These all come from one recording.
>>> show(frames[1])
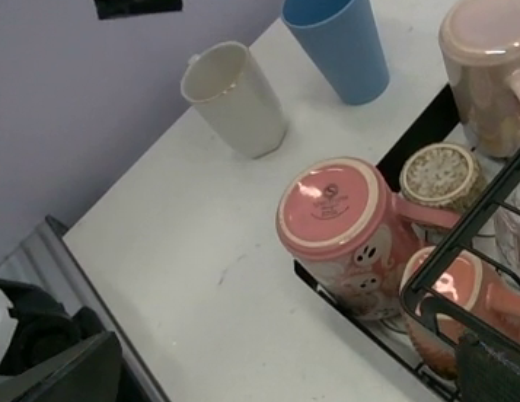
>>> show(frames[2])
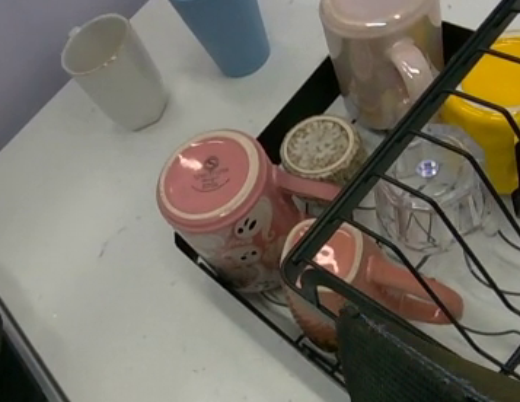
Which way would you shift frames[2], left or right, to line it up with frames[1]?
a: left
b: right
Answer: b
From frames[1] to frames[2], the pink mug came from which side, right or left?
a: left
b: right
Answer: b
